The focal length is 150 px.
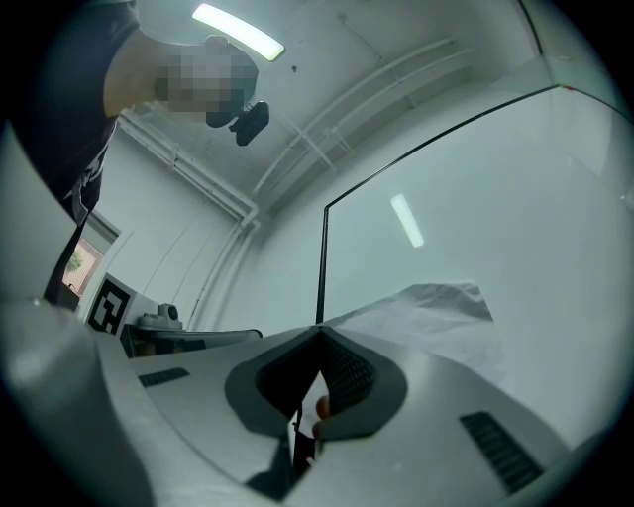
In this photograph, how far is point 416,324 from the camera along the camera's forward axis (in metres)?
0.157

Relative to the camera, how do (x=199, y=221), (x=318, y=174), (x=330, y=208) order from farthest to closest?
1. (x=318, y=174)
2. (x=199, y=221)
3. (x=330, y=208)

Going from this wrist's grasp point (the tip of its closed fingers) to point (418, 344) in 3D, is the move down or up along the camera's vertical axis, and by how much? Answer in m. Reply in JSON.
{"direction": "down", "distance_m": 0.054}

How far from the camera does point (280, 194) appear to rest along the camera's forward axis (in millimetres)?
2334

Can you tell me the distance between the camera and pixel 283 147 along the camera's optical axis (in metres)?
1.940

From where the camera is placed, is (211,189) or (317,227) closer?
(317,227)

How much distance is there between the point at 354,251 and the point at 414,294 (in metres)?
0.181

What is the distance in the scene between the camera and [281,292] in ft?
3.672

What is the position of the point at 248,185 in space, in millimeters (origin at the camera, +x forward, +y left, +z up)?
(2419, 1305, 1254)

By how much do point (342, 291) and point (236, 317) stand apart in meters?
1.737

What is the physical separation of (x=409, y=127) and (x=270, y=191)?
6.864 feet

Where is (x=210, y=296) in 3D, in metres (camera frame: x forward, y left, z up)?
(1.433, 1.234, -0.471)

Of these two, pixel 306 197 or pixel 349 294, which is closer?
pixel 349 294

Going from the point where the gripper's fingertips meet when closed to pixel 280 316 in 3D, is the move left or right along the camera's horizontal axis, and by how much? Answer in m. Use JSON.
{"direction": "left", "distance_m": 0.263}

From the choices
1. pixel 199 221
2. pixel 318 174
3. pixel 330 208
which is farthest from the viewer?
pixel 318 174

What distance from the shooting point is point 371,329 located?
0.649ft

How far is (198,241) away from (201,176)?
0.893 m

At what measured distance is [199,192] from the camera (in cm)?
176.0

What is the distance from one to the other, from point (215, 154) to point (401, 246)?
301.1 cm

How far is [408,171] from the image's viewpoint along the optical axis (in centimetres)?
33.7

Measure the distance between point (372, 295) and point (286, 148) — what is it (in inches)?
89.05

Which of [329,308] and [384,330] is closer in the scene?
[384,330]

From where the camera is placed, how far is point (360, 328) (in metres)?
0.212

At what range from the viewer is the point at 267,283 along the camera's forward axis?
138.4 centimetres

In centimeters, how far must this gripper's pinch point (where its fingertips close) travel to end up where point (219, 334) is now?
9.1

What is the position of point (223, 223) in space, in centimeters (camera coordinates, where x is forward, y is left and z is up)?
(190.5, 138.7, 45.2)

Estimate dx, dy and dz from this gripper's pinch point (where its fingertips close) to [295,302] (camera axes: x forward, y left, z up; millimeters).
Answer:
(826, 151, -255)
